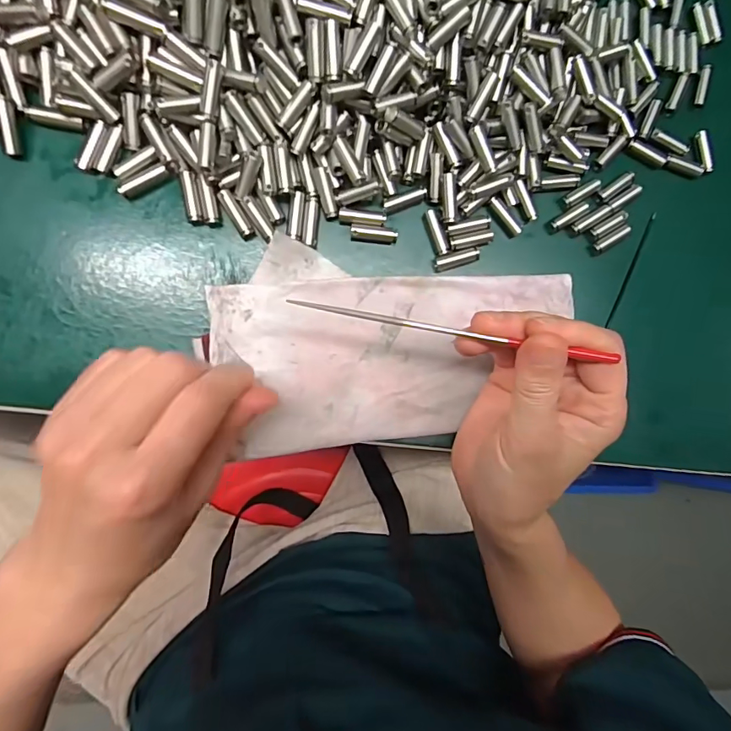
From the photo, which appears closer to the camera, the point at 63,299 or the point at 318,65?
the point at 318,65

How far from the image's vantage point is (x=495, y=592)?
307 millimetres

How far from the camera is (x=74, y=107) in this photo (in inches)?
9.26

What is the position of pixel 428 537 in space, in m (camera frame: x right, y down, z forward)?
(0.060, 0.157, 0.440)

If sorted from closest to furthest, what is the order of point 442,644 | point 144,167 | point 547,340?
1. point 547,340
2. point 144,167
3. point 442,644

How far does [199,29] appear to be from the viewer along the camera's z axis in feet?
0.734

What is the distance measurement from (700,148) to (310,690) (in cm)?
37.2

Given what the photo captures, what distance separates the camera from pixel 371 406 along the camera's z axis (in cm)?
25.1

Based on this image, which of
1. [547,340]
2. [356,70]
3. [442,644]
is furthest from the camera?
[442,644]

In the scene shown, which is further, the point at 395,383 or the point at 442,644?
the point at 442,644

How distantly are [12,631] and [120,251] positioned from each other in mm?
168

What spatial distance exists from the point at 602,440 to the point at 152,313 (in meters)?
0.224

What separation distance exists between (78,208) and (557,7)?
0.264 meters

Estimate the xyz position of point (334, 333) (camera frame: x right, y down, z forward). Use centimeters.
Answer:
(-1.5, -1.8, 25.5)

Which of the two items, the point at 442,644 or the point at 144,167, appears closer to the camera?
the point at 144,167

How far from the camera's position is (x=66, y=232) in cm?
25.0

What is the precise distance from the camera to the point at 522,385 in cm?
18.7

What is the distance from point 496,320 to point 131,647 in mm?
440

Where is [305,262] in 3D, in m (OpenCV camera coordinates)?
(-0.030, -0.055, 0.254)

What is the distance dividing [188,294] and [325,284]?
0.068m

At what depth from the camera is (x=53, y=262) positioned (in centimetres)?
25.0

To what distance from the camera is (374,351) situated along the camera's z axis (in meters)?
0.255

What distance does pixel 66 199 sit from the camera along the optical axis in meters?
0.250
